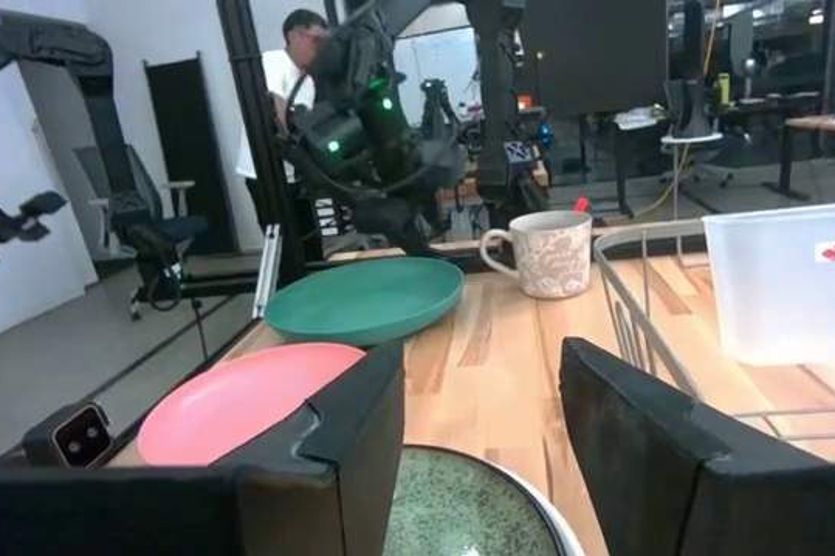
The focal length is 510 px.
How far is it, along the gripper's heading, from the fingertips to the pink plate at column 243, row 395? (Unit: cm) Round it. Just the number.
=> 31
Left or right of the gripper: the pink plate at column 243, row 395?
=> left
